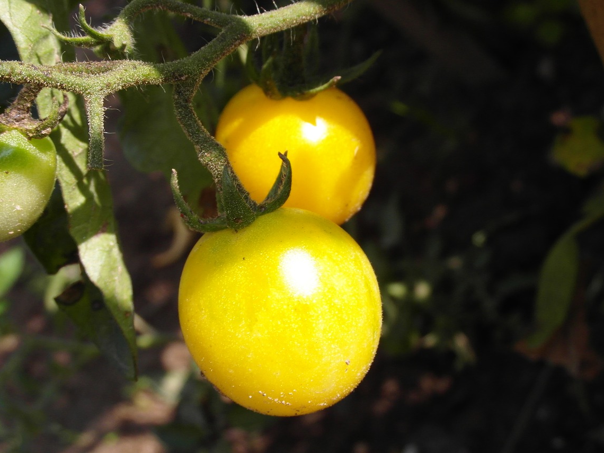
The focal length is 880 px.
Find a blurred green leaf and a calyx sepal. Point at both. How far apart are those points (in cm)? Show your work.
Blurred green leaf: at (555, 288), depth: about 21.8 cm
Calyx sepal: at (235, 200), depth: about 13.4 cm
Gap across the image: about 7.5 cm
Depth gap = 21.8 - 13.4 = 8.4 cm
Distance = sqrt(gap across the image^2 + depth gap^2) = sqrt(7.5^2 + 8.4^2) = 11.3 cm
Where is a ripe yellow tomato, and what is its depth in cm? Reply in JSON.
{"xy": [281, 312], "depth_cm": 12.9}
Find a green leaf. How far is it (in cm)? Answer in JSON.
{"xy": [95, 231], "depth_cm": 14.8}
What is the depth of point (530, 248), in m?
0.278
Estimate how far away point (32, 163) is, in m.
0.133
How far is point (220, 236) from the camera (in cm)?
13.7
